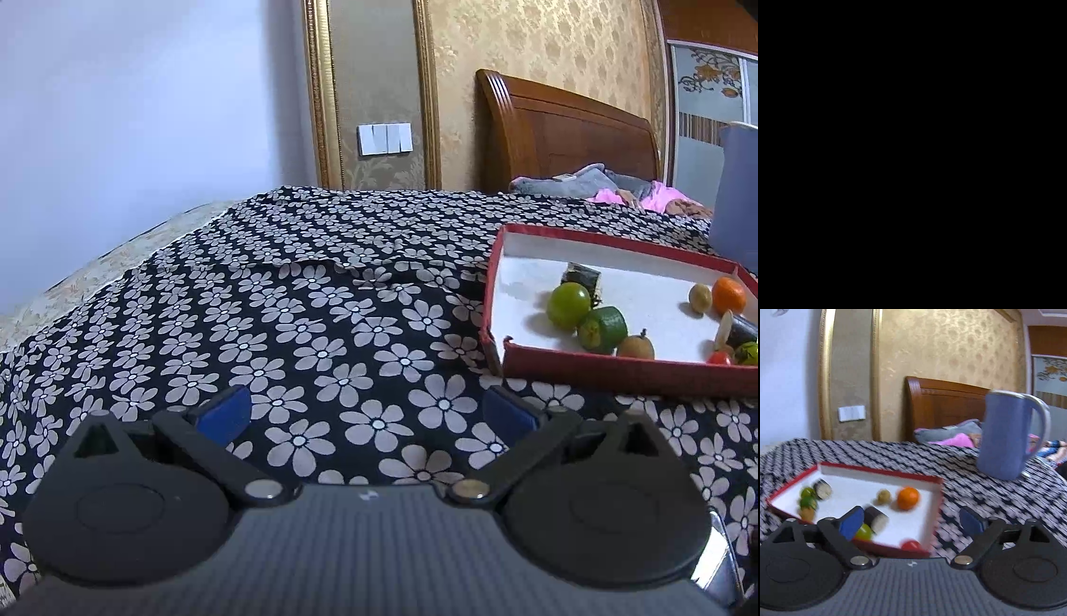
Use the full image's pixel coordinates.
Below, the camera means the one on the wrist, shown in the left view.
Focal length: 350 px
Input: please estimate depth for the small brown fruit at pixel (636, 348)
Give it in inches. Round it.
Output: 7 in
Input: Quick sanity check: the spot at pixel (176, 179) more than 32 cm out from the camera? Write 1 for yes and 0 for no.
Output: 1
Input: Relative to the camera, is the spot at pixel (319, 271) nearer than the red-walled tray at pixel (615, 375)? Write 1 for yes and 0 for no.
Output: 0
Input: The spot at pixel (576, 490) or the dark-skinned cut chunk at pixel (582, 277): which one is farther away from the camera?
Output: the dark-skinned cut chunk at pixel (582, 277)
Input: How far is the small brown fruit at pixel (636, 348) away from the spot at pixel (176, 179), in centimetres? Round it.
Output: 95 cm
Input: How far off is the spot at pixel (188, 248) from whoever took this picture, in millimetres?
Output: 458 mm
